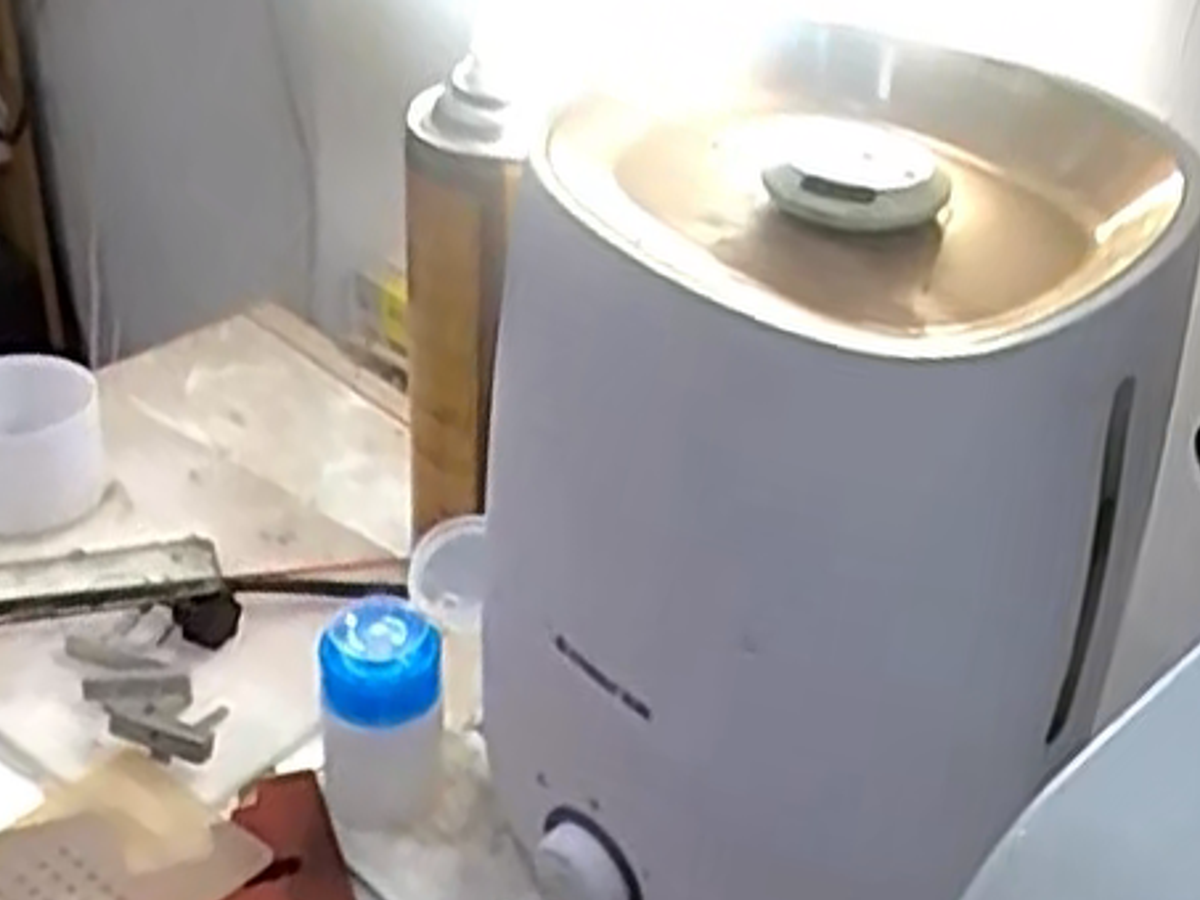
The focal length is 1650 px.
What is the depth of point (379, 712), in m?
0.551
